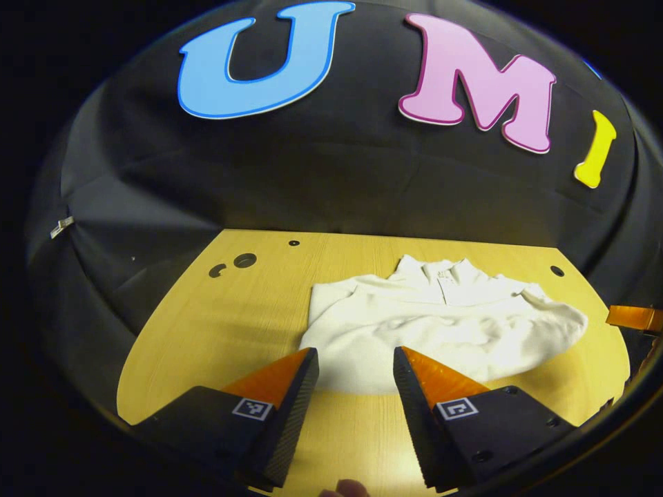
**Need the closer of point (338,266) and the yellow wooden table seen at (225,325) to the camera.**
the yellow wooden table seen at (225,325)

**Tell me which of the cream garment seen at (446,325) and point (268,234) is more distant from the lens.**
point (268,234)

**Give me the range from the camera to point (210,371).**
24.7 cm

